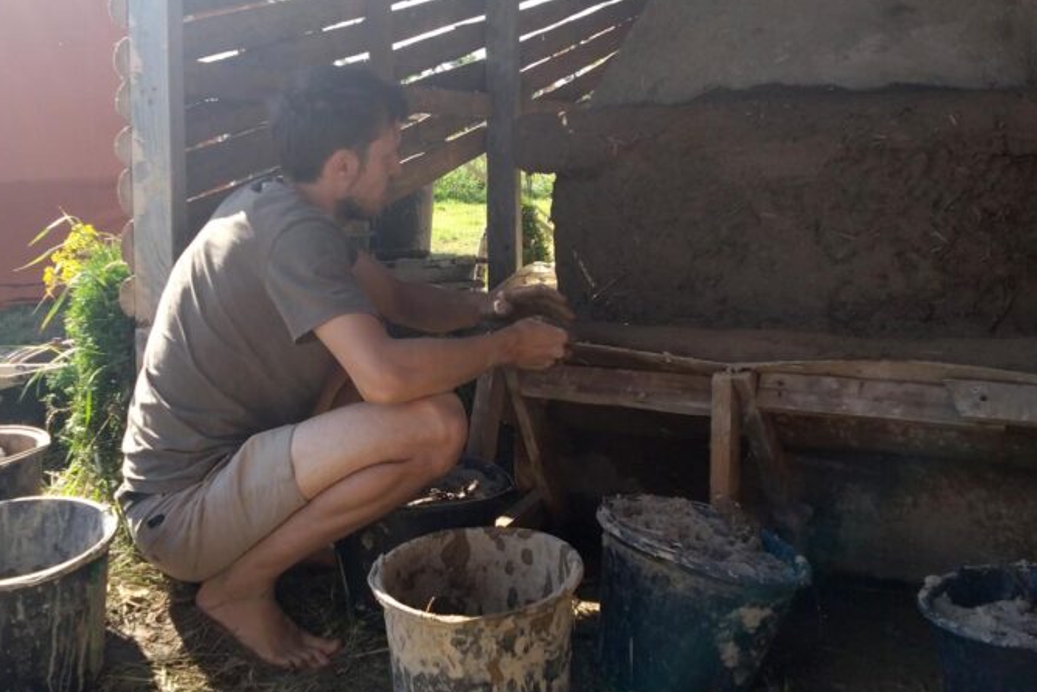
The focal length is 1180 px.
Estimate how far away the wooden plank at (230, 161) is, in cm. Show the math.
Edge pixels: (185, 177), (273, 146)
True size ≈ 33.7 cm
Size in the image = √((273 − 185)² + (177 − 146)²) = 93 px
Depth = focal length × true size ÷ size in the image = 1180 × 33.7 ÷ 93 = 427.6 cm
